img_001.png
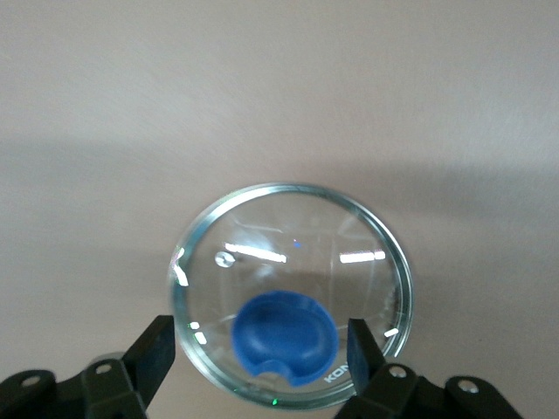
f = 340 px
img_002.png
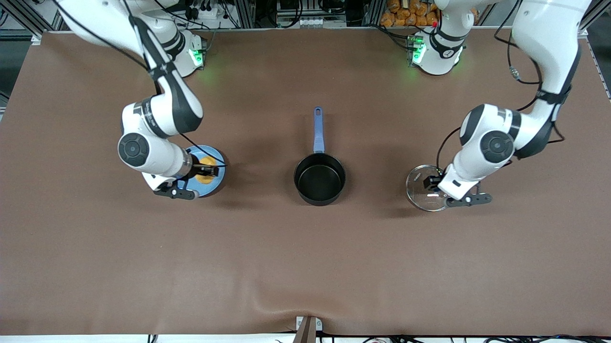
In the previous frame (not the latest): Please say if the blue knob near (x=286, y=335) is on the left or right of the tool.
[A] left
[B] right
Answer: [B]
